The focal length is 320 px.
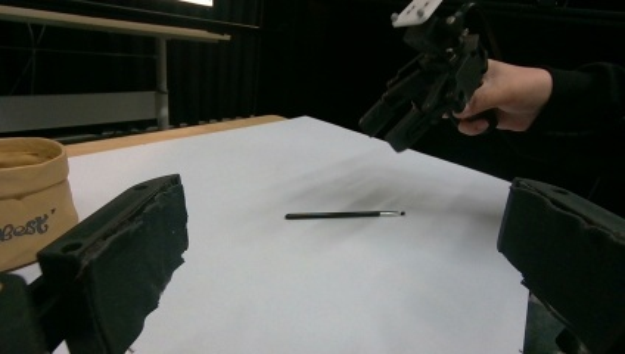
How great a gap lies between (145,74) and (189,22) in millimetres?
852

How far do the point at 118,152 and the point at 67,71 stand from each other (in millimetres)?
1574

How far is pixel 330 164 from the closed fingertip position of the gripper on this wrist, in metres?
0.40

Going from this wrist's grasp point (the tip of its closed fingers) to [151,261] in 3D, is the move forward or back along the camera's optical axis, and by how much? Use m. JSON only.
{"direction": "back", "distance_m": 0.042}

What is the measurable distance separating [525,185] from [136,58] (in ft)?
6.99

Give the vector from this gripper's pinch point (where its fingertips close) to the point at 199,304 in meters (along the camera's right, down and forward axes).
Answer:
(-0.089, 0.083, 0.112)

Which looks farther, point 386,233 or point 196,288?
point 386,233

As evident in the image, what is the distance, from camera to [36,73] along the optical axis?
1491 millimetres

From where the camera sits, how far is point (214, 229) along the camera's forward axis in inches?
12.17

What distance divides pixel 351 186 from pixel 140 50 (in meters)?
1.86

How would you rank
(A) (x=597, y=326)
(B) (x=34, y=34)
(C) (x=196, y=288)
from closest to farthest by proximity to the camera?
(A) (x=597, y=326) → (C) (x=196, y=288) → (B) (x=34, y=34)

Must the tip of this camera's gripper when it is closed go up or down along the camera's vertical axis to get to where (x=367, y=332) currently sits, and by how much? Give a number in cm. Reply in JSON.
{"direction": "down", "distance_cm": 10.3}

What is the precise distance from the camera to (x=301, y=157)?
52.0 cm

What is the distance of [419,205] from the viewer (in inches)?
16.75

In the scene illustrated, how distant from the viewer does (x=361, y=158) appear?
55.7 cm

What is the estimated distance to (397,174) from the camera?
516mm

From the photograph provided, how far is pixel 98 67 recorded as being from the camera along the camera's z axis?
1.68m

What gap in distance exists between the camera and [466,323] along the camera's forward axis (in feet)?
0.81

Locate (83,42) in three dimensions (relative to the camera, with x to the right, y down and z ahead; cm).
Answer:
(-114.6, -67.6, 158.7)

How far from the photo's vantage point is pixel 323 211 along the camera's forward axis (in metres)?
0.37

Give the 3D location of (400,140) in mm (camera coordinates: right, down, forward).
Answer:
(85, -35, 311)

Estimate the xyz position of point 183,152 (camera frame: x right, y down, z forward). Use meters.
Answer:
(-0.189, -0.036, 0.468)

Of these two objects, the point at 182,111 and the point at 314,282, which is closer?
the point at 314,282

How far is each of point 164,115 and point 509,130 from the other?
1.77 m

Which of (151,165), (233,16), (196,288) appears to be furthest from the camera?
(233,16)

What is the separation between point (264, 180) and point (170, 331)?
243mm

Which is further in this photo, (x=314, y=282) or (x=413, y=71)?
(x=413, y=71)
